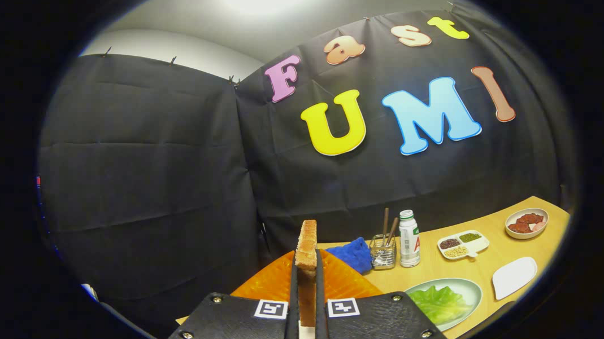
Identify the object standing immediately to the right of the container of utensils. It is a mostly white bottle with some green on it.
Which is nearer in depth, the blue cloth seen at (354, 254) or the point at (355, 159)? the blue cloth seen at (354, 254)
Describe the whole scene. A gripper with orange and black fingers holds a browned, bread-like item in front of a table set with food dishes, a bottle, a utensil holder and a blue cloth. Behind the table, black curtains carry large colorful letters spelling "Fast UMI". The view is through a round fisheye lens.
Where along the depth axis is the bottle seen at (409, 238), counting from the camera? 39.9 cm
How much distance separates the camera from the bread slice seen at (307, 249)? 12.6 cm
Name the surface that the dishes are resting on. A light wood-colored table
